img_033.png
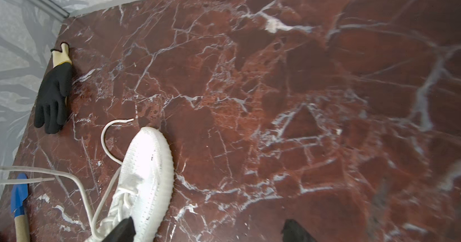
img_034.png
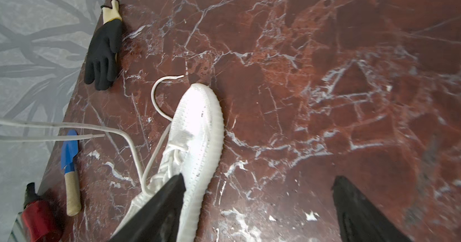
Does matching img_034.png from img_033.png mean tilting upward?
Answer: no
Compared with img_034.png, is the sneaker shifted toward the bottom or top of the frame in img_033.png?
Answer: bottom
